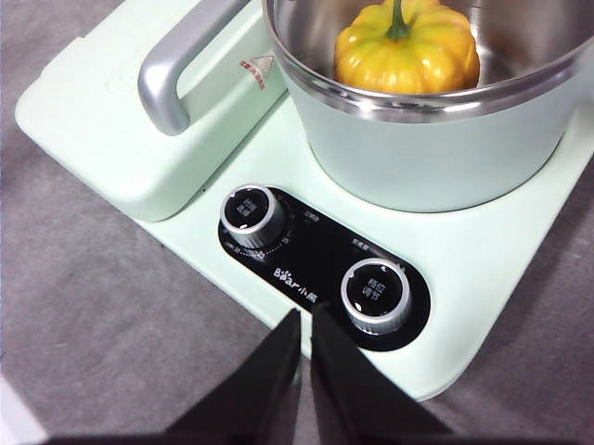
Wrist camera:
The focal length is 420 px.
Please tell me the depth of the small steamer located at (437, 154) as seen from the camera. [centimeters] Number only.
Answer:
18.5
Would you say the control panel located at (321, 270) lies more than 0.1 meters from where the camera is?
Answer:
Yes
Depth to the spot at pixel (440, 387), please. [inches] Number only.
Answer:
7.6
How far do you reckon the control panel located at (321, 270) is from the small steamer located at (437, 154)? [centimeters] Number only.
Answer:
8.7
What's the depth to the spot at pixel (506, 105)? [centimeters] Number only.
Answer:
15.8
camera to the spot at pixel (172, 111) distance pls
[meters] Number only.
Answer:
0.243
